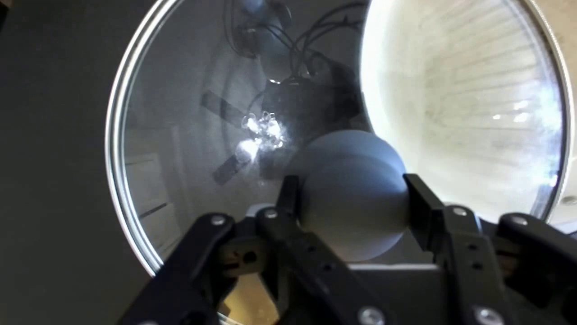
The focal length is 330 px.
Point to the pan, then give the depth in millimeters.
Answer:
(451, 90), 235 millimeters

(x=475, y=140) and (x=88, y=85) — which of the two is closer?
(x=475, y=140)

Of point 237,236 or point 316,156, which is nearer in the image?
point 237,236

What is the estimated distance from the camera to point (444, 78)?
0.768 feet

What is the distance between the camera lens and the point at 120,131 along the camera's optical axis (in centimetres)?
19.3

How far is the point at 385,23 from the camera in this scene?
0.231 m

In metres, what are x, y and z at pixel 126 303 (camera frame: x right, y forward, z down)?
(-0.192, 0.389, 0.164)

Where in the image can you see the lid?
(189, 112)

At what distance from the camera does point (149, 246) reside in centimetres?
21.3

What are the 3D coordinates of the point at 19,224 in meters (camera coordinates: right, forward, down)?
(-0.303, 0.371, 0.068)

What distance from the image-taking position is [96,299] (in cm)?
39.0

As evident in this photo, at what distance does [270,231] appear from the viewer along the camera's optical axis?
0.115 metres

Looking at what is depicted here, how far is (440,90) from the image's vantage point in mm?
241

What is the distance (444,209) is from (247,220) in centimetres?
7.7

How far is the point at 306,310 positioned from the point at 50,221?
15.51 inches

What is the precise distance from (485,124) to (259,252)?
0.192 meters

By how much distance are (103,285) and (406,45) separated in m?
0.403

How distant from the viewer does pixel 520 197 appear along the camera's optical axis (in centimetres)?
22.1

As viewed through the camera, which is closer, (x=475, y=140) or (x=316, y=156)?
(x=316, y=156)
